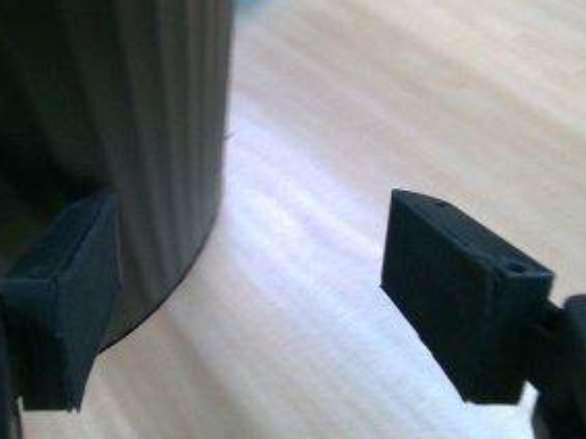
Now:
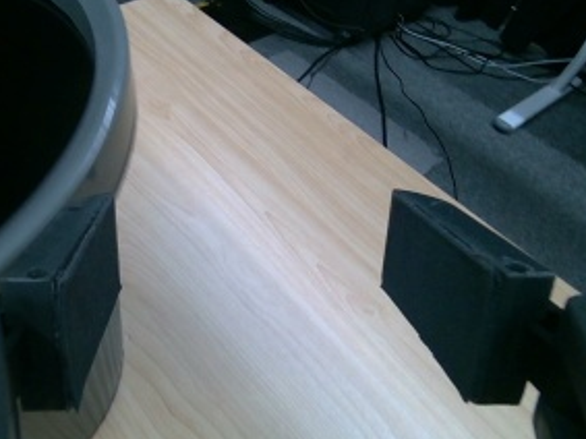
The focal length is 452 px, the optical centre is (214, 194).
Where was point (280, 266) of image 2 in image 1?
[457, 40]
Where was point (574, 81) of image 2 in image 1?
out of view
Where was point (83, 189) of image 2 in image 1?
moved
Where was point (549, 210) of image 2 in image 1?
out of view
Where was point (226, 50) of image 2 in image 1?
out of view
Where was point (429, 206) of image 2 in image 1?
on the gripper
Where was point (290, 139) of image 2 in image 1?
out of view
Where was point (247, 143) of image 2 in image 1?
out of view
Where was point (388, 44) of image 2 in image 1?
out of view
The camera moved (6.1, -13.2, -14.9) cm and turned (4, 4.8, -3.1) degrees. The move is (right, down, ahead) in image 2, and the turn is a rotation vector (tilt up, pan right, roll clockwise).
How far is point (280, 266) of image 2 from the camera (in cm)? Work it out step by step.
In image 1: (457, 40)
Lens distortion: small
With the camera's turn undone = (457, 40) rotated by (-4, -4.8, 3.1) degrees = (413, 91)
Shift in y = 91 - 266 = -175 px
Pixels from centre = 91 - 194 = -103 px
Depth = (focal length × move down - pixels from centre × move ahead) / shift = (452 × (-13.2) - (-103) × (-14.9)) / (-175) = (-5966.4 - 1534.7) / (-175) = -7501.1 / (-175) = 42.9 cm
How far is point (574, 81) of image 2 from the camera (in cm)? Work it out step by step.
In image 1: out of view, so can't triangulate
Depth ≈ 170.6 cm
